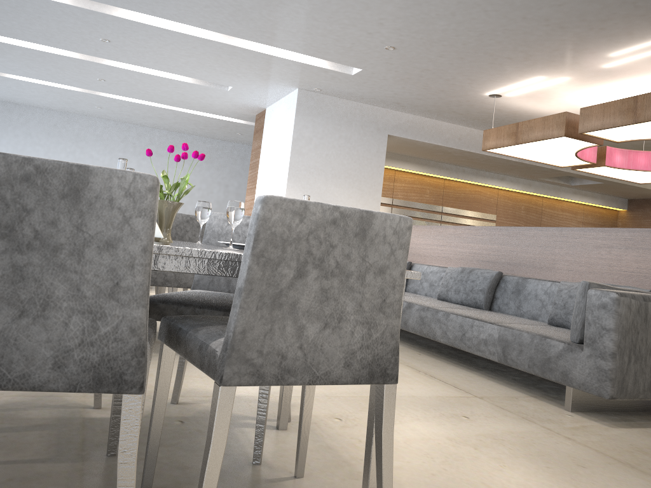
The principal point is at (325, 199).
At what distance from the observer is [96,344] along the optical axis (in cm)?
95

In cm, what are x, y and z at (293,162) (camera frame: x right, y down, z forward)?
(-38, -44, 657)

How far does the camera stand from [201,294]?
191 cm

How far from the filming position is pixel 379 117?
23.1 ft

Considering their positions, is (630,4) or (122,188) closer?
(122,188)

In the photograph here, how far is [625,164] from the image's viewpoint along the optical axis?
6160 mm

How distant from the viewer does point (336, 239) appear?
1.18 metres

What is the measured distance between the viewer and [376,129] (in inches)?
276

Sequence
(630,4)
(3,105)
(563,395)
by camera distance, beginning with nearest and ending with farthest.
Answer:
(563,395)
(630,4)
(3,105)

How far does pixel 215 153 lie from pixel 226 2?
651 cm

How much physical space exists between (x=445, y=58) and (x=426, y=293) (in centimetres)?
214

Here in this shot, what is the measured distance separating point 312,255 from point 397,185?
7.53 meters

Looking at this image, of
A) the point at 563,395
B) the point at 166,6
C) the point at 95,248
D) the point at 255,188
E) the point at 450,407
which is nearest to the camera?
the point at 95,248

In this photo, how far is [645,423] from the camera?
2.73m

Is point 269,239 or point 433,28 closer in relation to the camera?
point 269,239

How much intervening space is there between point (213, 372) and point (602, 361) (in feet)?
7.06

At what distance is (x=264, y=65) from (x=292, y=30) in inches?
44.1

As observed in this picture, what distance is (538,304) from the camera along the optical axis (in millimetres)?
3843

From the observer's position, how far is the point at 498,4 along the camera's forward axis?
395cm

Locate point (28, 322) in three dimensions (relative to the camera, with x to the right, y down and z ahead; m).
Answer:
(-0.48, 0.20, 0.92)

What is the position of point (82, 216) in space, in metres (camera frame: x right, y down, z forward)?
(-0.40, 0.03, 0.93)

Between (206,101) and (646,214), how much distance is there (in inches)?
305
